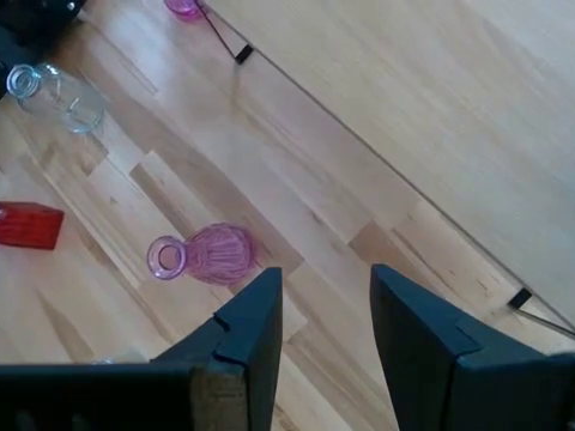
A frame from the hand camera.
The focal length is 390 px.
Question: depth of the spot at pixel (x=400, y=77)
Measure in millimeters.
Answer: Looks like 279 mm.

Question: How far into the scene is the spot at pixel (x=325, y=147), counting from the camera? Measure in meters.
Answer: Looks like 0.435 m.

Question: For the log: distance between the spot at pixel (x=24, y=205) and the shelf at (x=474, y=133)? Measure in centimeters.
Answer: About 49.2 cm, straight-line.

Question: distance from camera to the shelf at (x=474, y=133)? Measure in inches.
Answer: The shelf at (x=474, y=133) sits about 10.4 in away.

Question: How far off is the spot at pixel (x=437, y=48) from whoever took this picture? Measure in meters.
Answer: I'd estimate 0.275 m.

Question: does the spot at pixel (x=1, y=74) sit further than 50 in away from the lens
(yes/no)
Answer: No

